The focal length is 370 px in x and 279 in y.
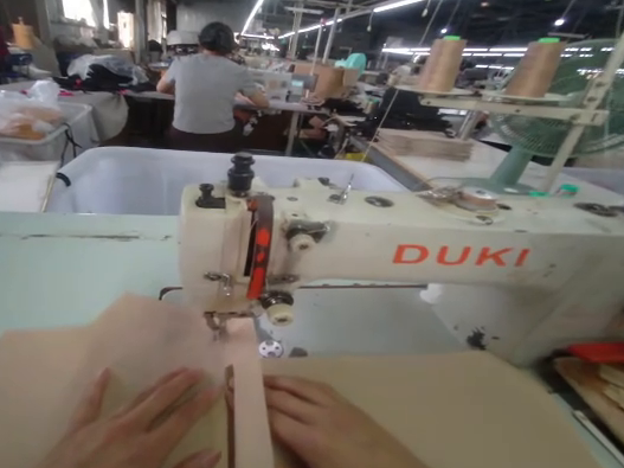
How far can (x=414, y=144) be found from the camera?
141.1 cm

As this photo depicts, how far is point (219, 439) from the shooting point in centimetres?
29.0

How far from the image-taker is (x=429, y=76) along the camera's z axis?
1.960ft

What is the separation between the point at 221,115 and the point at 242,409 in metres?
1.699

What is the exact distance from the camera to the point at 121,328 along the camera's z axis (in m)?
0.362

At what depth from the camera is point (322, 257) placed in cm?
26.6

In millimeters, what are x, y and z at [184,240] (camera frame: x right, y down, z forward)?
(-86, 5, 238)

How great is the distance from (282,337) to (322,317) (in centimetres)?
6.3

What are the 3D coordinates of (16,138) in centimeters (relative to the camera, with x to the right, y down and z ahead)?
(-100.3, -42.6, 108.1)

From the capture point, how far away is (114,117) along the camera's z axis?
159.4 cm

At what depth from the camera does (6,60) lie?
279.6 centimetres

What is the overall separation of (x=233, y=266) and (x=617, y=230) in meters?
0.302

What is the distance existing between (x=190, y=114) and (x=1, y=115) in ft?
2.508

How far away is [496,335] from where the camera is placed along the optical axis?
0.416 meters

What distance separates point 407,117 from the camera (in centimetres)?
154.7

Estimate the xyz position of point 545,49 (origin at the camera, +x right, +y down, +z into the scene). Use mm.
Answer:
(334, -356, 542)

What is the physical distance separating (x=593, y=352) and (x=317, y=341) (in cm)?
24.4
